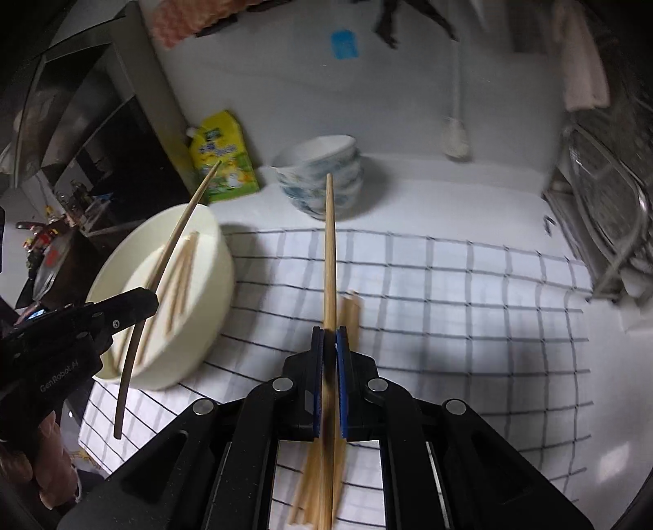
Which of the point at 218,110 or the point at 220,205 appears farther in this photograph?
the point at 220,205

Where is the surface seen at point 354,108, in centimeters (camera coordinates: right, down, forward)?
(3.9, -25.7, 31.5)

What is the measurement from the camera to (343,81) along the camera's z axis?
282 mm

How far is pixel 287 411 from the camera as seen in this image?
0.231 ft

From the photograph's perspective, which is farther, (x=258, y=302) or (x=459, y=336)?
(x=258, y=302)

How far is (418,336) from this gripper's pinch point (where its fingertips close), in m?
0.137

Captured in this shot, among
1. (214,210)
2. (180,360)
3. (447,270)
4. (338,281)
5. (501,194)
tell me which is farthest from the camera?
(214,210)

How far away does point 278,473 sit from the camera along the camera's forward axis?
0.577 ft

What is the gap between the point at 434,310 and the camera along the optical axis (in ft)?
0.801

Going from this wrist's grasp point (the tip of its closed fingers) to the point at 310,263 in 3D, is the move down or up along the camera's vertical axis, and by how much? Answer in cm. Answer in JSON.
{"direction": "up", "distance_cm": 5.4}

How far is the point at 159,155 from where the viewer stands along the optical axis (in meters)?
0.348

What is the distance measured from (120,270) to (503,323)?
57.2cm

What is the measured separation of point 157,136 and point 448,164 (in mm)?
500

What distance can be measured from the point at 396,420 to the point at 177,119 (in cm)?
54.4

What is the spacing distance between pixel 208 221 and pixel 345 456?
335 millimetres

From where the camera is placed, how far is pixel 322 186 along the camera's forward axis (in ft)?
0.944

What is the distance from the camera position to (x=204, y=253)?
338 millimetres

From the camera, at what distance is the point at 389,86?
0.273 m

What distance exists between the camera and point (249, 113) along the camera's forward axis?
34.8 centimetres

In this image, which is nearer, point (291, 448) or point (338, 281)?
point (291, 448)

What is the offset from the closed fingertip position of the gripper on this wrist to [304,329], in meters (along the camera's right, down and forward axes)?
(-0.026, 0.018, 0.133)

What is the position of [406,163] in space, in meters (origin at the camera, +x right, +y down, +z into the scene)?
(0.127, -0.186, 0.364)

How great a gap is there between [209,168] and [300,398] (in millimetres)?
484

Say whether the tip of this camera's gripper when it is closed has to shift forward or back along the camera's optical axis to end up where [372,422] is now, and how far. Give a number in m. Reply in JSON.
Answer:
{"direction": "back", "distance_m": 0.062}

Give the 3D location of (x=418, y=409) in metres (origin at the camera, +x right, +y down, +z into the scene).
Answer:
(0.027, 0.040, 0.065)

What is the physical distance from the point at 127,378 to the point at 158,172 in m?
0.435

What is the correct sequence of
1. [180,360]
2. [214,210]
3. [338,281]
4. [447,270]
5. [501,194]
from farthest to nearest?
[214,210] > [501,194] > [338,281] > [447,270] > [180,360]
